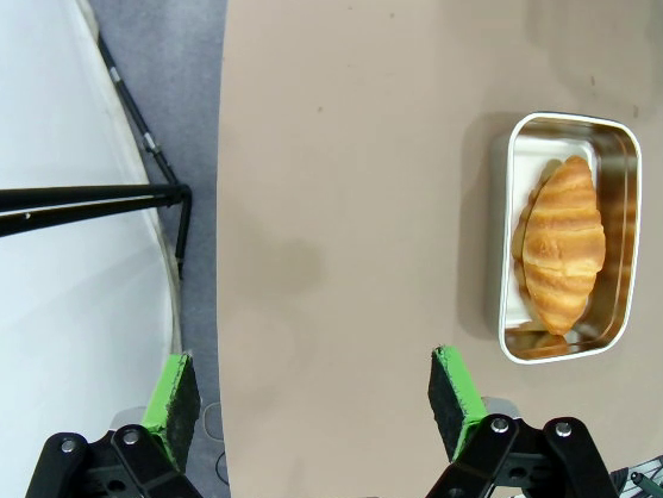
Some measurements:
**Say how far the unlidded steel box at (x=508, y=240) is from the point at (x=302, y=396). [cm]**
21.2

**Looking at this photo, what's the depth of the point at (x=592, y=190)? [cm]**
30.0

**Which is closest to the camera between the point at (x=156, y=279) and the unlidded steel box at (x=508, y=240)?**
unlidded steel box at (x=508, y=240)

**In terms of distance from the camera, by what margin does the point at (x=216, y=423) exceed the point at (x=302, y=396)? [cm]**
94.8

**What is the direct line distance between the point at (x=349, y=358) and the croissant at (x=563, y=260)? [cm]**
18.8

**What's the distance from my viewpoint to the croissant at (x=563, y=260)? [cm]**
29.4

